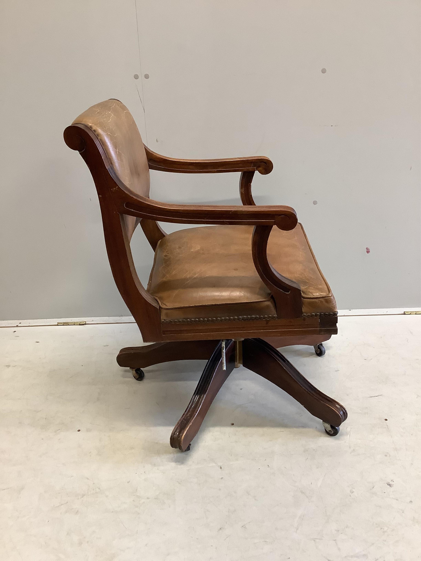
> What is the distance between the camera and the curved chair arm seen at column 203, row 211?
1.49 metres
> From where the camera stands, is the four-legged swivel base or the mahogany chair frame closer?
The mahogany chair frame
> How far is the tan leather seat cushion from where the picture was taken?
1.67 metres
